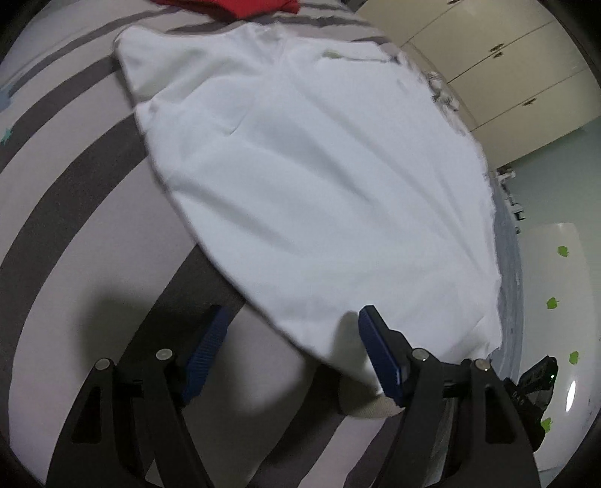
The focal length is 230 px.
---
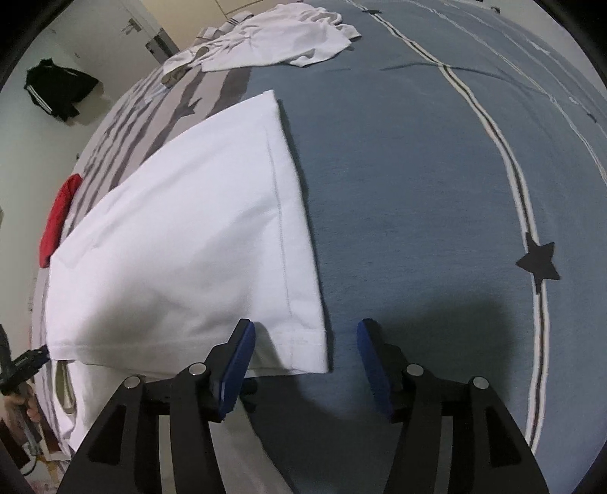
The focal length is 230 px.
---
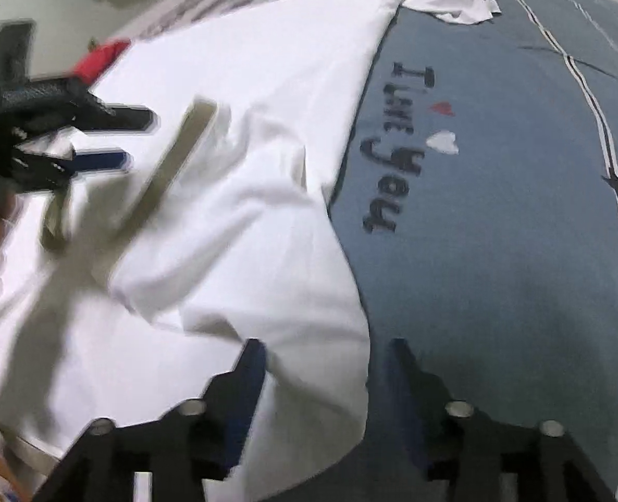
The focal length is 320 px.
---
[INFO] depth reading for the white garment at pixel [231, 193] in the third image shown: 18 cm
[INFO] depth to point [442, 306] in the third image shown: 15 cm
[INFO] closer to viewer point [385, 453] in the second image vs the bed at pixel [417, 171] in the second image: Point [385, 453] in the second image
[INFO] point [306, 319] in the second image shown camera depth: 11 cm
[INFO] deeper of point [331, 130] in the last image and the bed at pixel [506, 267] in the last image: Point [331, 130] in the last image
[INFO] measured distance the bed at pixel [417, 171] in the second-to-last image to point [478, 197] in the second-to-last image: 4 cm
